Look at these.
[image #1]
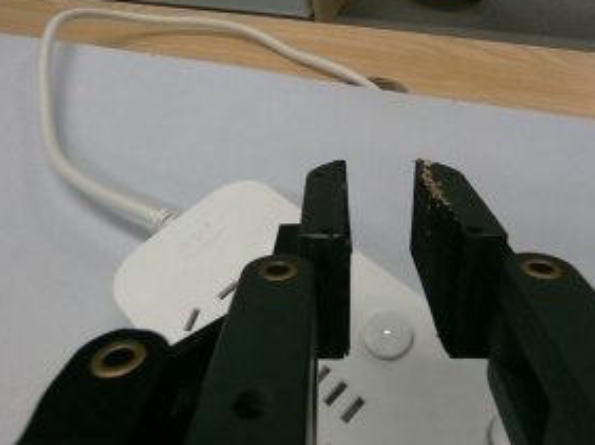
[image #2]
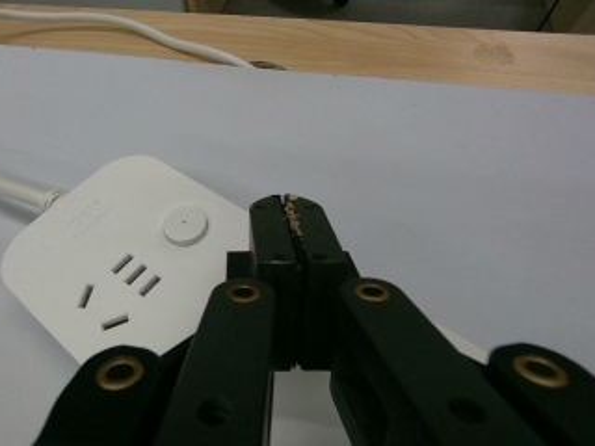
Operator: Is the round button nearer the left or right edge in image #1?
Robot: Right.
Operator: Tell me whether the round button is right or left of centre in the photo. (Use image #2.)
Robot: Left.
